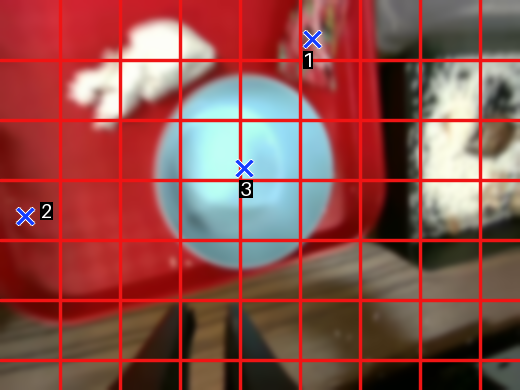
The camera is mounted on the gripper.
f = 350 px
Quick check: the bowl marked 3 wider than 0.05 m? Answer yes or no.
Yes.
